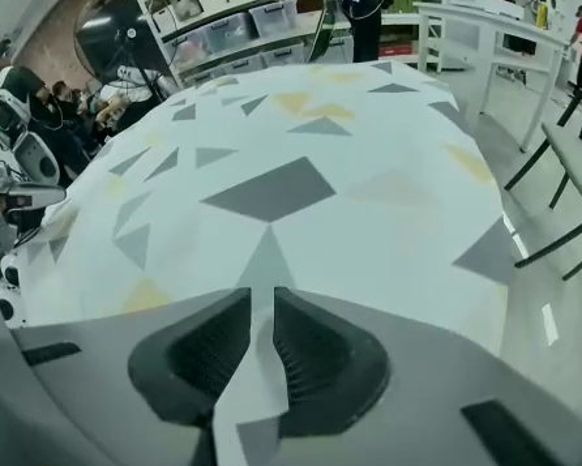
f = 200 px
> How far off is the point at (166, 41) from whoever took this picture?
(A) 56.0 cm (B) 113.6 cm
B
> Distance of the point at (356, 285) from the lens?
(A) 49.4 cm (B) 12.7 cm (C) 25.0 cm
B
> Is the point at (148, 169) farther from the camera than the point at (129, 303)?
(A) No (B) Yes
B
> What's the 3D distance the point at (356, 285) to the point at (350, 208)?
(A) 16.6 cm (B) 5.8 cm (C) 27.9 cm (D) 9.8 cm
B
> How far does the point at (350, 208) lie from the point of view of this shot?
(A) 15.3 cm (B) 8.3 cm (C) 28.4 cm
A
